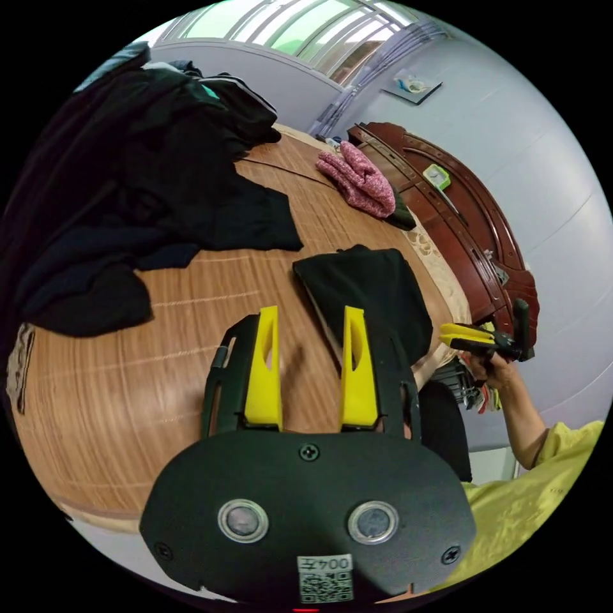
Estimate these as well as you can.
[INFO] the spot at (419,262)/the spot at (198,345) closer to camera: the spot at (198,345)
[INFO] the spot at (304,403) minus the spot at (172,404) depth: 8.1 cm
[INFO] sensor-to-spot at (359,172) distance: 55.4 cm
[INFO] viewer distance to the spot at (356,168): 55.3 cm
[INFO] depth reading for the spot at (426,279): 77.3 cm
